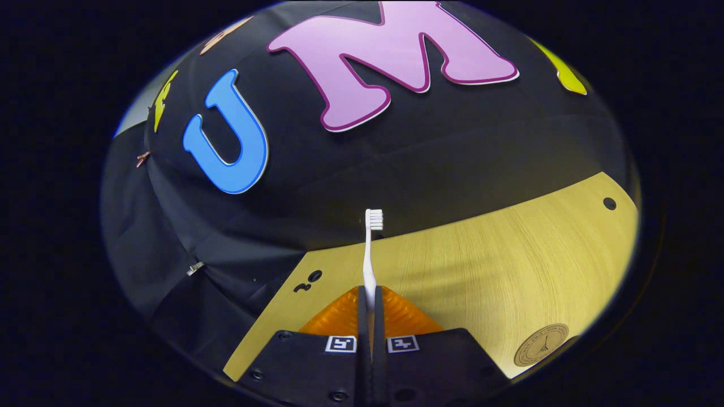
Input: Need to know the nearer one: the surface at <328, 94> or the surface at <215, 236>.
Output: Closer: the surface at <328, 94>
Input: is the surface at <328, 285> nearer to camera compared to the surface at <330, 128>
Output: no
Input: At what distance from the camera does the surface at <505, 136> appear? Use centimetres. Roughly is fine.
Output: Approximately 23 cm.
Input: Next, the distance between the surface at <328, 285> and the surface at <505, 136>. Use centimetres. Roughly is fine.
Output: They're about 55 cm apart.
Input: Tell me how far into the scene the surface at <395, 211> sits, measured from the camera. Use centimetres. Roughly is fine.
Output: Looks like 40 cm.
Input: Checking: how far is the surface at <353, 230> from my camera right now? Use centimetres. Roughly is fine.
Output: It's 48 cm away.
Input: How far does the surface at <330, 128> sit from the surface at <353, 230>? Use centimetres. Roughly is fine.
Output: Approximately 31 cm.
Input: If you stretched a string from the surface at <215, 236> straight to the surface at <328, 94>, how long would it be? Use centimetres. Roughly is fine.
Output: Best guess: 70 cm.
